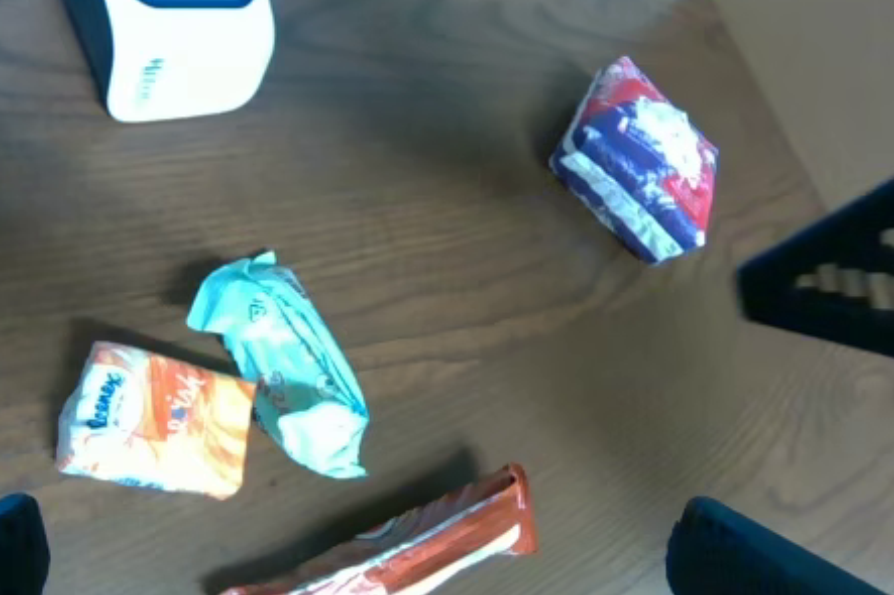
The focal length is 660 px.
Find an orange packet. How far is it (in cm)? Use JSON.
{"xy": [154, 424], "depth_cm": 26.9}
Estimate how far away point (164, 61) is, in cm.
32.3
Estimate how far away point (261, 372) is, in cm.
31.1
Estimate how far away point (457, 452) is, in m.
0.384
